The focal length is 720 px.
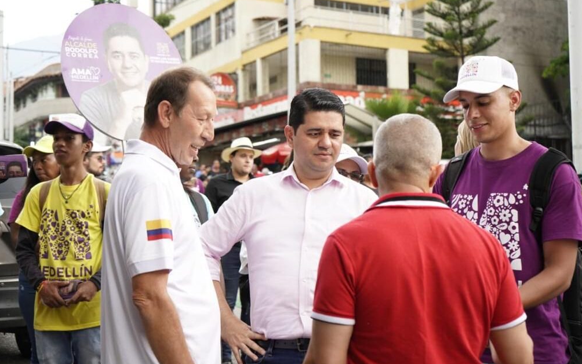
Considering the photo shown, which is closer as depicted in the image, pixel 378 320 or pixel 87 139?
pixel 378 320

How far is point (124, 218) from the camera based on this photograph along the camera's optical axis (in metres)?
2.58

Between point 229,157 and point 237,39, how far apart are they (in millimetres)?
34513

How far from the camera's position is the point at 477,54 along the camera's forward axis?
98.9ft

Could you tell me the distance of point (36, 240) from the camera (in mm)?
4756

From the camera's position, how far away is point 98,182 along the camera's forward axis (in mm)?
4750

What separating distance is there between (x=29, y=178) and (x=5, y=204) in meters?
1.27

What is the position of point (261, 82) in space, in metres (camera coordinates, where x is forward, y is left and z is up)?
(39.81, 1.64, 5.50)

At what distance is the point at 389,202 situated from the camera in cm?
229

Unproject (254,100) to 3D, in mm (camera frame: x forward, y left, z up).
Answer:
(38187, 1910, 4295)

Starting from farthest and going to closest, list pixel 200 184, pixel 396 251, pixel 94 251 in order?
pixel 200 184
pixel 94 251
pixel 396 251

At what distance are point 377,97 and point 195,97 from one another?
33005mm

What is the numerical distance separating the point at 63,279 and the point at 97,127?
136 centimetres

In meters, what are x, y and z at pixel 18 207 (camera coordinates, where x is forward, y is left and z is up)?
(5.42, 2.03, -0.19)

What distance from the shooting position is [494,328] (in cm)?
232

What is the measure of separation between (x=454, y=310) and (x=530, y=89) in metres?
37.7

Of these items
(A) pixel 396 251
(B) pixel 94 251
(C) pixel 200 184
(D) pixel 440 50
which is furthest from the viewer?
(D) pixel 440 50

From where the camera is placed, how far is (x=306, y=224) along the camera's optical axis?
133 inches

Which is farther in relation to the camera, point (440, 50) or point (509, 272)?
point (440, 50)

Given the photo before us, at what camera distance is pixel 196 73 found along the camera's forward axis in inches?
111

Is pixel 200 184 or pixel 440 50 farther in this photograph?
pixel 440 50

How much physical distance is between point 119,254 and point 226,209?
0.96m

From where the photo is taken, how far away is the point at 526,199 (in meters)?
3.02
